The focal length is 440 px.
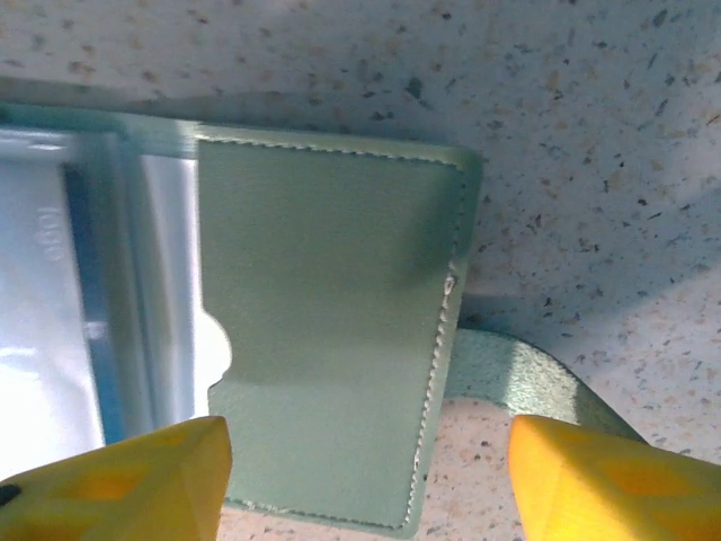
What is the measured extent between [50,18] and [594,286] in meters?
0.136

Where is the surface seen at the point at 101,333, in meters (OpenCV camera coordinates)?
(-0.064, 0.014, 0.107)

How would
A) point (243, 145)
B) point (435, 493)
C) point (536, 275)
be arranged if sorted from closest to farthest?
point (243, 145) < point (536, 275) < point (435, 493)

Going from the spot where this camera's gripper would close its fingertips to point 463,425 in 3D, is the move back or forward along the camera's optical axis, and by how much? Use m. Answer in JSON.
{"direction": "forward", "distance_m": 0.034}

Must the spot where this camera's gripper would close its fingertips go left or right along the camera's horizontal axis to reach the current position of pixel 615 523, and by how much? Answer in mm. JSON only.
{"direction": "right", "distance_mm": 31}

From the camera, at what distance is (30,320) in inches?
4.08

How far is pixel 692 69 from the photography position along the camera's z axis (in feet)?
0.303

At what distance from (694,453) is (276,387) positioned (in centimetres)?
12.6

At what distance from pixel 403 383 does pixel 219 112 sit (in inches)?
2.95

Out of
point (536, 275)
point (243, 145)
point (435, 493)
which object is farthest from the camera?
point (435, 493)

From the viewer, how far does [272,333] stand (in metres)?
0.103

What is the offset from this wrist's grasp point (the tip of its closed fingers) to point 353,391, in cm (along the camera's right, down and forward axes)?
(-0.4, -0.6, 1.4)

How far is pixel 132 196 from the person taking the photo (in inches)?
3.97

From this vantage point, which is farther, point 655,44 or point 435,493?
point 435,493

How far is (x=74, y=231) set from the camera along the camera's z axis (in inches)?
3.74

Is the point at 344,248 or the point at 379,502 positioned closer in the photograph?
the point at 344,248

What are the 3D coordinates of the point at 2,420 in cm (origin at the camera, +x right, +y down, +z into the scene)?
(-9.1, 3.7, 11.1)

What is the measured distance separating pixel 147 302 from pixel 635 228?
4.73 inches

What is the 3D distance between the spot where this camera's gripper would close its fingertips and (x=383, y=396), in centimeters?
1.6

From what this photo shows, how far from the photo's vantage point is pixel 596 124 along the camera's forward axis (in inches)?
3.80

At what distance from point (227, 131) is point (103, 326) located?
5.8 centimetres

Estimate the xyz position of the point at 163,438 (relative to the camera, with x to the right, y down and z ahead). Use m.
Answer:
(-0.036, 0.030, 0.079)

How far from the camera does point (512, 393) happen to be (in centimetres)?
11.5

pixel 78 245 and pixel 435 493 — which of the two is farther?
pixel 435 493

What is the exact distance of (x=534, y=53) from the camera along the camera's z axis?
9.1cm

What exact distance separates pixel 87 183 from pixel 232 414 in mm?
63

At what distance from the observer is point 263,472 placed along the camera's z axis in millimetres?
118
